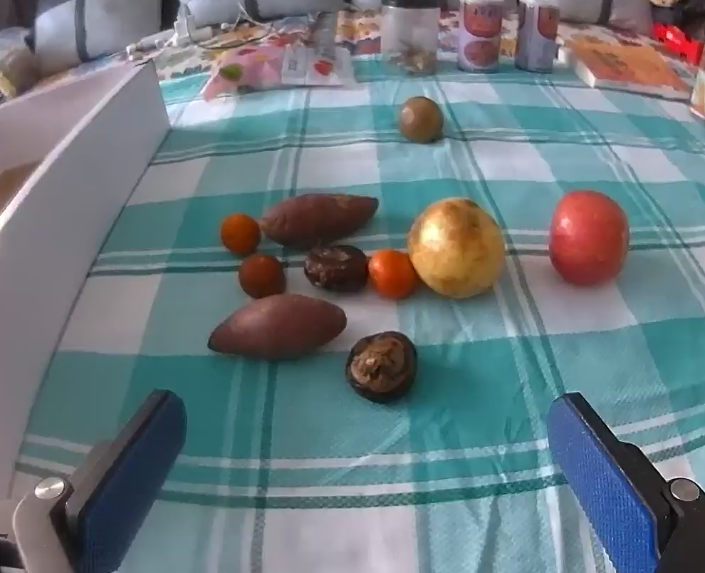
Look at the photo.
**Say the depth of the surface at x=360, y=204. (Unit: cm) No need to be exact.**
about 34 centimetres

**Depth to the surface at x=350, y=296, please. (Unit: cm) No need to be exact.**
about 30 centimetres

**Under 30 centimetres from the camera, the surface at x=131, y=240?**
no

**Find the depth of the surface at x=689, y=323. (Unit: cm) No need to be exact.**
about 26 centimetres

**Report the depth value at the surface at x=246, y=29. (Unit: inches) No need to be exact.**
about 44 inches

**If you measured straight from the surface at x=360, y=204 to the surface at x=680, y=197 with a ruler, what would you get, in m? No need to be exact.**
about 0.34 metres

